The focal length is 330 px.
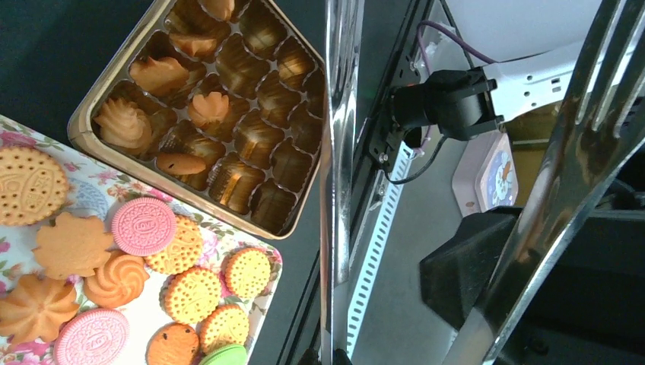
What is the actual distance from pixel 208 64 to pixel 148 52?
0.042 m

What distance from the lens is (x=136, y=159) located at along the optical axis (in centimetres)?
21.6

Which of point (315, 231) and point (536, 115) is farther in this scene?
point (536, 115)

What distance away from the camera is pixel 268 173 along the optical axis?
1.041ft

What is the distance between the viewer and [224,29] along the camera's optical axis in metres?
0.266

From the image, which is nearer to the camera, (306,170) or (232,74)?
(232,74)

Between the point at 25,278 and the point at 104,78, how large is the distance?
0.135m

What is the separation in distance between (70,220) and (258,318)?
187mm

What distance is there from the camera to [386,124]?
1.603 feet

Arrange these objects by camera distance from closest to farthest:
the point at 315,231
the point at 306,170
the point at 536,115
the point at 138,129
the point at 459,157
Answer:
1. the point at 138,129
2. the point at 306,170
3. the point at 315,231
4. the point at 459,157
5. the point at 536,115

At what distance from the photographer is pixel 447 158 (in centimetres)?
66.9

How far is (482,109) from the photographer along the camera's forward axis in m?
0.401

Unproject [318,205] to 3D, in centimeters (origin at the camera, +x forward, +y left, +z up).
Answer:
(40.9, 0.9, -2.5)

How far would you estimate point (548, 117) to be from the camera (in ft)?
11.371

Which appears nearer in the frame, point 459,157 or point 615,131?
point 615,131

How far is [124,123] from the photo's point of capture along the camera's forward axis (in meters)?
0.225

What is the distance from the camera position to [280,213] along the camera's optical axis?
1.037 feet

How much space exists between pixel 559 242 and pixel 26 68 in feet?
0.959

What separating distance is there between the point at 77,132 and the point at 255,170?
0.466ft

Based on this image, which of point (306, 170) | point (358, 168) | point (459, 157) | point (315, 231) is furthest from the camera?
point (459, 157)

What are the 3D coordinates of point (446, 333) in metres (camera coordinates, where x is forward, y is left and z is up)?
(0.679, -0.249, -0.306)

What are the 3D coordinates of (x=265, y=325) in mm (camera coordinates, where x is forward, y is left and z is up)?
(351, 63, -150)

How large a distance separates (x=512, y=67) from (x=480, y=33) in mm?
382
